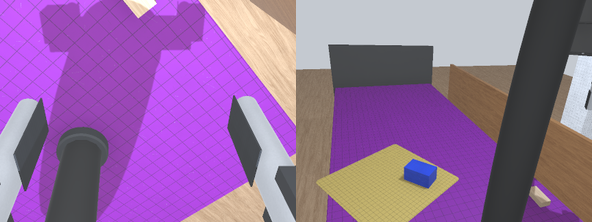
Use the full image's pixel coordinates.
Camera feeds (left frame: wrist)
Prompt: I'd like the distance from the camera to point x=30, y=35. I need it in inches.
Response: approx. 17.2 in

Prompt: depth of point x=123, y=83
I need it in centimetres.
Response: approx. 49.2 cm

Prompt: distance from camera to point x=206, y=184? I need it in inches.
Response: approx. 25.1 in

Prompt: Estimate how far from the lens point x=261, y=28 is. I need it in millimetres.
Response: approx. 1193 mm

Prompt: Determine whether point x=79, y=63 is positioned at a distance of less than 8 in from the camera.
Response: no

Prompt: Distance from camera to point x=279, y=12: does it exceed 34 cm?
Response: yes

